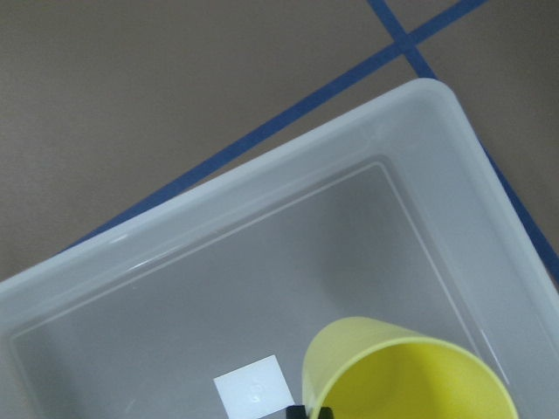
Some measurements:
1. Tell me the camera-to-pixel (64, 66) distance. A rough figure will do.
296 mm
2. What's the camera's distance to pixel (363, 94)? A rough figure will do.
280 mm
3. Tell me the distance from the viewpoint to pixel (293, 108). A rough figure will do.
282 mm
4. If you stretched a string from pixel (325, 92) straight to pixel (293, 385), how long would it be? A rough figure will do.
200 mm
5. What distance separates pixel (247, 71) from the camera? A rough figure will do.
286 mm
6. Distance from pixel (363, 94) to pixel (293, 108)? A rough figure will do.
49 mm
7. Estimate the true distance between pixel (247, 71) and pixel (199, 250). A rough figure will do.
130 mm
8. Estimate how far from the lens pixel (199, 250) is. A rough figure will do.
279 mm
